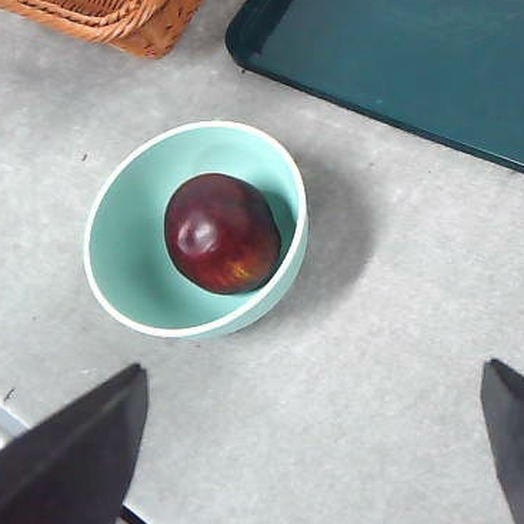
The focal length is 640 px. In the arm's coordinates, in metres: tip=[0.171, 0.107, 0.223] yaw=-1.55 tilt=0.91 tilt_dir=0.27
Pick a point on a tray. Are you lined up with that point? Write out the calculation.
Tray: at (481, 30)
Where the gripper would land if lowered vertically: (444, 499)
Gap right in the picture: about 0.048 m
Gap up in the picture: about 0.262 m
Picture right, in the arm's axes = (cos(yaw), sin(yaw)) = (cos(-1.55), sin(-1.55)) = (0.021, -1.000)
Picture up, in the arm's axes = (-sin(yaw), cos(yaw)) = (1.000, 0.021)
Move = gap right * picture right + gap up * picture up = 0.048 * (0.021, -1.000) + 0.262 * (1.000, 0.021) = (0.263, -0.042) m
Target = tip + move = (0.171, 0.107) + (0.263, -0.042) = (0.434, 0.065) m
Distance to move = sqrt(0.263^2 + (-0.042)^2) = 0.266 m
Lined up (within 0.02 m)? 0.266 >= 0.02, so no
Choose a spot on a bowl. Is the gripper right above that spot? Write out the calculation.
Bowl: at (119, 246)
Where the gripper would land if lowered vertically: (444, 499)
Gap right in the picture: about -0.158 m
Gap up in the picture: about 0.126 m
Picture right, in the arm's axes = (cos(yaw), sin(yaw)) = (cos(-1.55), sin(-1.55)) = (0.021, -1.000)
Picture up, in the arm's axes = (-sin(yaw), cos(yaw)) = (1.000, 0.021)
Move = gap right * picture right + gap up * picture up = -0.158 * (0.021, -1.000) + 0.126 * (1.000, 0.021) = (0.123, 0.161) m
Target = tip + move = (0.171, 0.107) + (0.123, 0.161) = (0.294, 0.268) m
Distance to move = sqrt(0.123^2 + 0.161^2) = 0.203 m
Lined up (within 0.02 m)? 0.203 >= 0.02, so no
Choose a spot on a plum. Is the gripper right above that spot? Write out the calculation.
Plum: at (220, 232)
Where the gripper would land if lowered vertically: (444, 499)
Gap right in the picture: about -0.092 m
Gap up in the picture: about 0.118 m
Picture right, in the arm's axes = (cos(yaw), sin(yaw)) = (cos(-1.55), sin(-1.55)) = (0.021, -1.000)
Picture up, in the arm's axes = (-sin(yaw), cos(yaw)) = (1.000, 0.021)
Move = gap right * picture right + gap up * picture up = -0.092 * (0.021, -1.000) + 0.118 * (1.000, 0.021) = (0.116, 0.094) m
Target = tip + move = (0.171, 0.107) + (0.116, 0.094) = (0.287, 0.201) m
Distance to move = sqrt(0.116^2 + 0.094^2) = 0.149 m
Lined up (within 0.02 m)? 0.149 >= 0.02, so no
